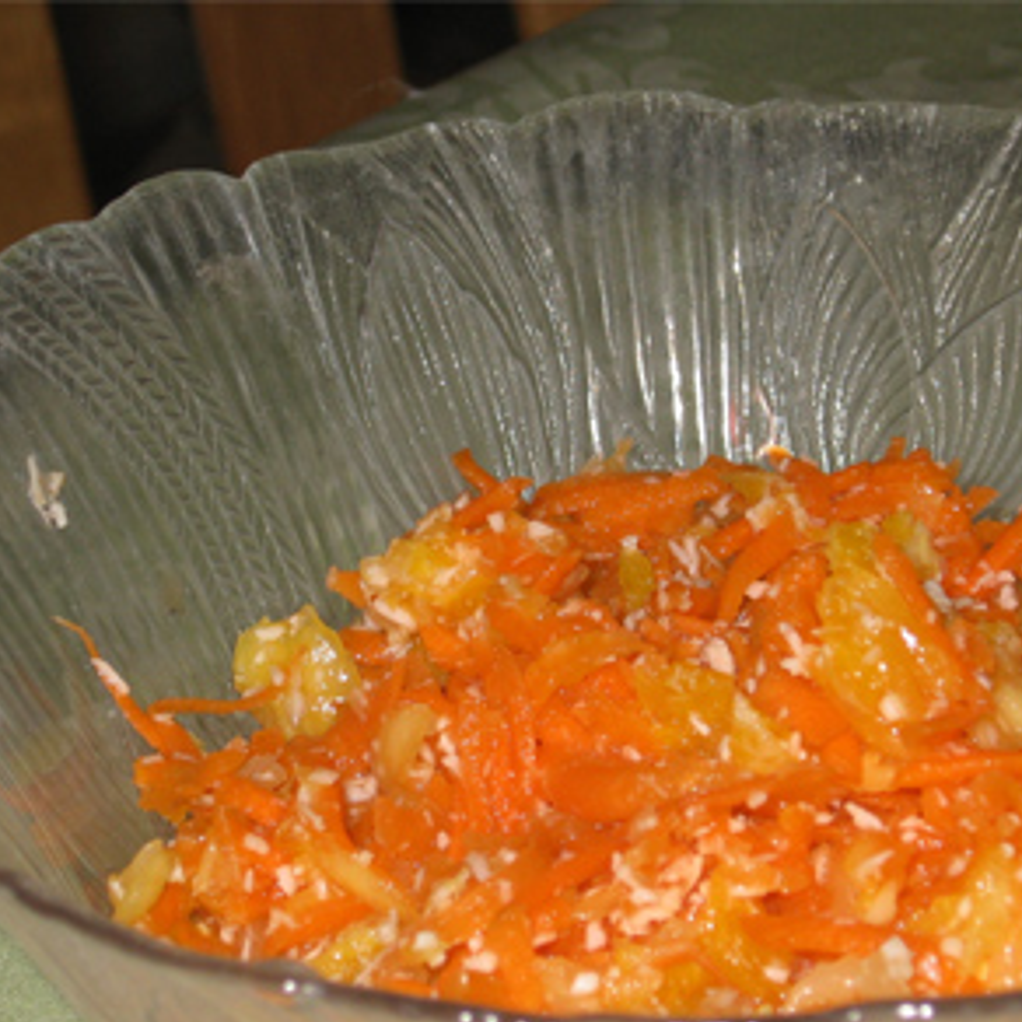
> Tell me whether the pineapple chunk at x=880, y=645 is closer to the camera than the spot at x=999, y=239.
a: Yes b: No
a
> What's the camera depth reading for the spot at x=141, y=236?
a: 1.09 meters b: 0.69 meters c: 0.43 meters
c
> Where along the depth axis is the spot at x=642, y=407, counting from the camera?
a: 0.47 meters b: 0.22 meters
a
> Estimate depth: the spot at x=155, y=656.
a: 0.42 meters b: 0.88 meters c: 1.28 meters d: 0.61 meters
a
